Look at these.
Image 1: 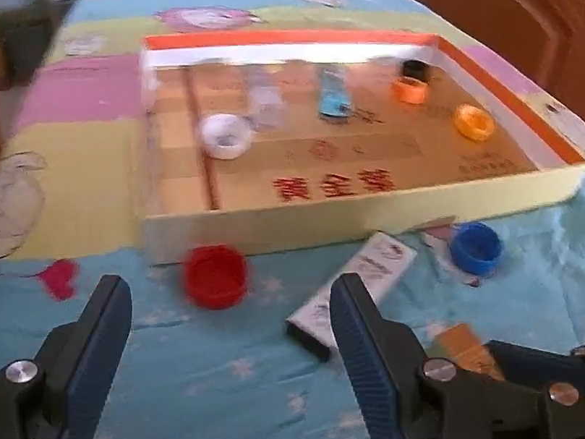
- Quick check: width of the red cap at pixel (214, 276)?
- Approx. 3.1 cm.
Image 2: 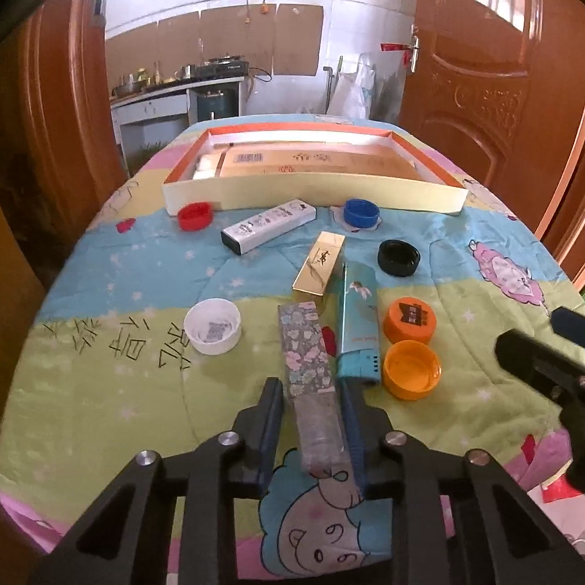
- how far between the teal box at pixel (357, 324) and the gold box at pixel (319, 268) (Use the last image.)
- Approx. 4.1 cm.
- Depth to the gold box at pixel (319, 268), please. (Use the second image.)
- Approx. 16.0 cm.
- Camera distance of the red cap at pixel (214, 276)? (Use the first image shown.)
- Approx. 20.1 cm.
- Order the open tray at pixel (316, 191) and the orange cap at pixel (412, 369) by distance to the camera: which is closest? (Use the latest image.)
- The orange cap.
